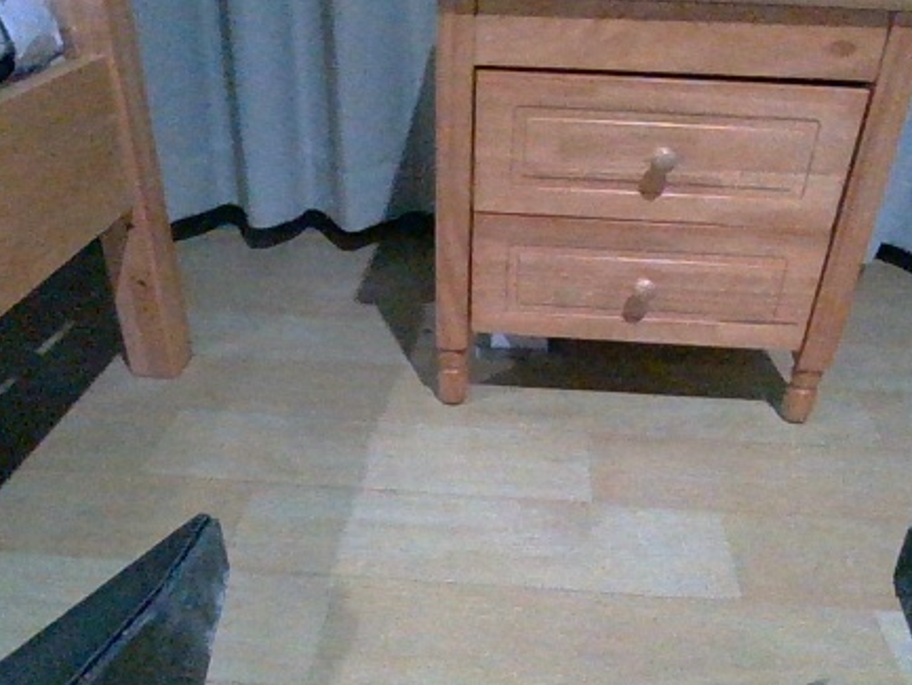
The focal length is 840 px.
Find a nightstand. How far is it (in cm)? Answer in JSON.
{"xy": [675, 106], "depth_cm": 79.7}
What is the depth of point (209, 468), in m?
0.90
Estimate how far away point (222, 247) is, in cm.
136.6
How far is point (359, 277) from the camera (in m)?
1.28
